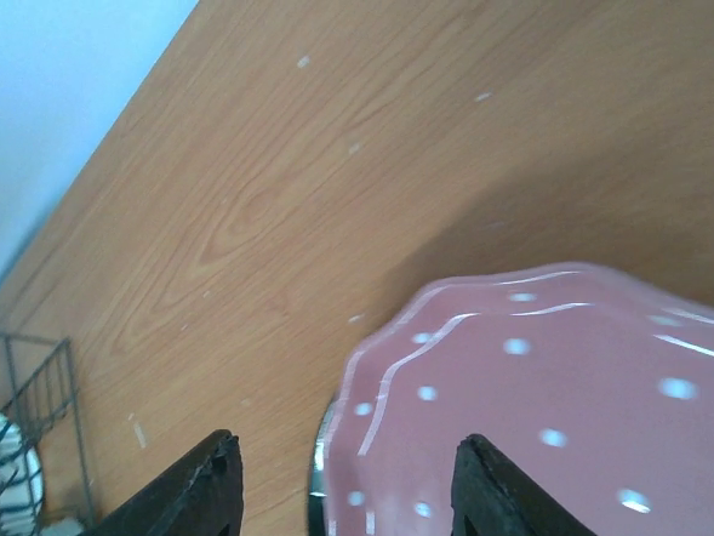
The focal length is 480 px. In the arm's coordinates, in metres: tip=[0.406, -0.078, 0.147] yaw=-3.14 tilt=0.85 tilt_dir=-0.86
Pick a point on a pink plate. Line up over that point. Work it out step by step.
Pink plate: at (537, 412)
Going straight down, the gripper lands at: (516, 401)
Offset right in the image ~ 0.007 m
Offset up in the image ~ -0.004 m
Image right, in the arm's axes = (cos(yaw), sin(yaw)) = (cos(-3.14), sin(-3.14)) = (-1.000, -0.002)
Image up, in the arm's axes = (-sin(yaw), cos(yaw)) = (0.002, -1.000)
Move = offset right * image right + offset up * image up = 0.007 * (-1.000, -0.002) + (-0.004) * (0.002, -1.000) = (-0.007, 0.004) m
New position = tip + move = (0.406, -0.078) + (-0.007, 0.004) = (0.399, -0.074) m
Distance to move = sqrt((-0.007)**2 + 0.004**2) = 0.008 m
Lined up before the move (within 0.02 m)? 0.008 < 0.02, so yes
